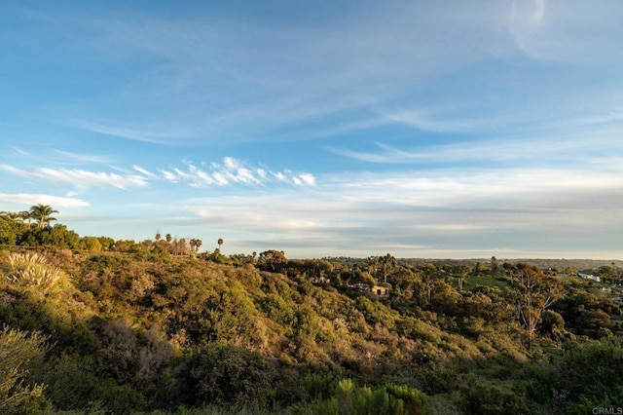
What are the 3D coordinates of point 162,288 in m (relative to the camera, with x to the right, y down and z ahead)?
(-9.73, 5.29, 22.17)

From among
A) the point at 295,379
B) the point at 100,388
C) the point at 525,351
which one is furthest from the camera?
the point at 525,351

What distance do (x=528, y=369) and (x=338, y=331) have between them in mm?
15239

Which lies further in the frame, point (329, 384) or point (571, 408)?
point (329, 384)

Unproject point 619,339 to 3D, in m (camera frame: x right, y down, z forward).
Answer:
(8.68, 3.71, 9.59)

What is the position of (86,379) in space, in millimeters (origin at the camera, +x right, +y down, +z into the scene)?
(-6543, 4988, 9891)

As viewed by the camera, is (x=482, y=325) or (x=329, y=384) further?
(x=482, y=325)

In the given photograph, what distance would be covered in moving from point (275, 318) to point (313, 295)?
28.7 ft

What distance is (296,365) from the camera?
1948cm

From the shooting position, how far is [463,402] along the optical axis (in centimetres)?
759

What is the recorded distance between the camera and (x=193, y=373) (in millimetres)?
11562

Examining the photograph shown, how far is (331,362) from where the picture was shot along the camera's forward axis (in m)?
21.0

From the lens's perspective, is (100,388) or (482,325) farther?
(482,325)

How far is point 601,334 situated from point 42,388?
5550cm

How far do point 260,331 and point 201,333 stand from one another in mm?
3610

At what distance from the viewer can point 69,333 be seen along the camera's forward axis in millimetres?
12594

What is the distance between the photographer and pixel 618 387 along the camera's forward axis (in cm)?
706

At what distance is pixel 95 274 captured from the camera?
2117cm

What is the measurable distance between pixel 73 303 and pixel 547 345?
46883 millimetres

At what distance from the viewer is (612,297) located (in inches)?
2645

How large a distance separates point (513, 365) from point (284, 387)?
920 inches

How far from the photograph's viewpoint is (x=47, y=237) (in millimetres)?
34938

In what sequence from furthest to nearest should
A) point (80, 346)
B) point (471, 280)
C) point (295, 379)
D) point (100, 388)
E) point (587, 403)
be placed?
1. point (471, 280)
2. point (295, 379)
3. point (80, 346)
4. point (100, 388)
5. point (587, 403)
